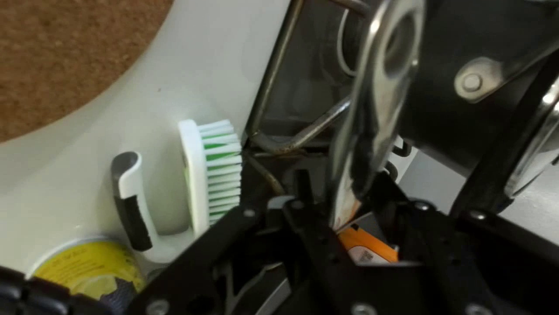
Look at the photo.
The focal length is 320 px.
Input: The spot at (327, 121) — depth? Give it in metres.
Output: 0.219
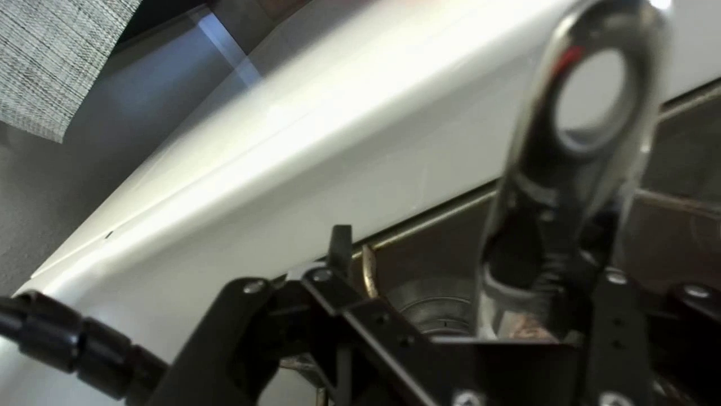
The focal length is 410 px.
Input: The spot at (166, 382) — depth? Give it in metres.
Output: 0.080
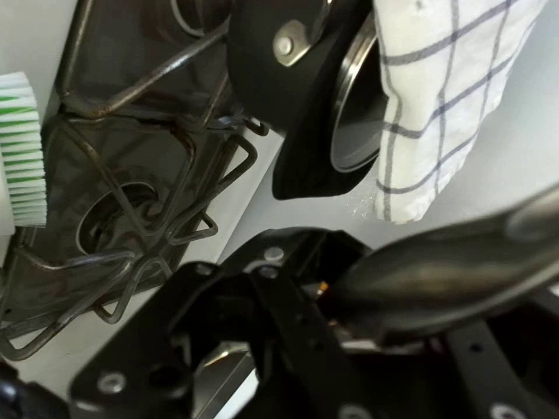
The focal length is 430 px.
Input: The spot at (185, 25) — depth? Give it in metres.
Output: 0.302
